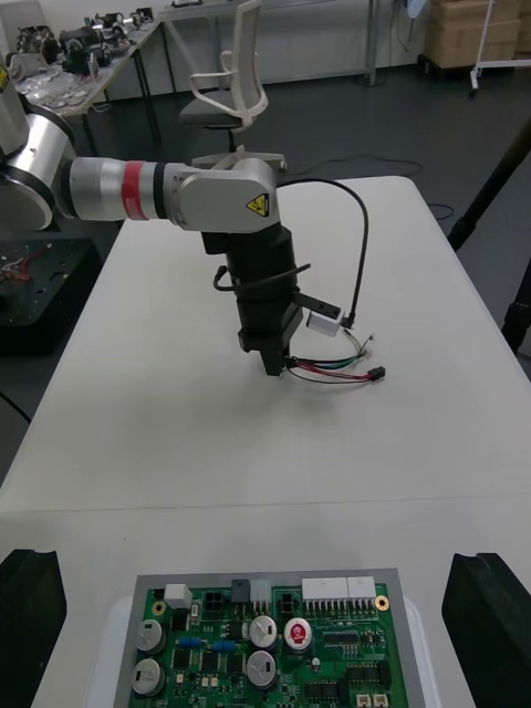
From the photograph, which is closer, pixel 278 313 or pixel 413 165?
pixel 278 313

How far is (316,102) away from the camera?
413.6 centimetres

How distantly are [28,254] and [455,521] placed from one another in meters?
2.25

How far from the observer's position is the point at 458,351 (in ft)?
2.15

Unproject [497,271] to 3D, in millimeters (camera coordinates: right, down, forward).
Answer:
(1112, -392, 2019)

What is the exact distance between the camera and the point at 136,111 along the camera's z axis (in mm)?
4432

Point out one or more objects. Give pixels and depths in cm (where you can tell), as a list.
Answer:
- wires (332,370)
- board (267,647): 27.6 cm

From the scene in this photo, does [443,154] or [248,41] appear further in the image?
[443,154]

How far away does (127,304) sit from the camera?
0.83 m

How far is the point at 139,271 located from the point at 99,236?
76.65 inches

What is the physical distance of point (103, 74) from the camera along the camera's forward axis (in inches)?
99.79

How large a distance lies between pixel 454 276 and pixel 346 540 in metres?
0.54

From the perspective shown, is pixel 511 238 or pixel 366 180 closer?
pixel 366 180

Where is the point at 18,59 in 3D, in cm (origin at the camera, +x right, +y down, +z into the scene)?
(-154.9, -190.4, 276.2)

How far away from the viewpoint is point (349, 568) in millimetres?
447

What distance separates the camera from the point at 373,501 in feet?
1.63

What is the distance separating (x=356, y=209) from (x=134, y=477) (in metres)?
0.77

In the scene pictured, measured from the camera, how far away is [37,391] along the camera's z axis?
1.72 metres
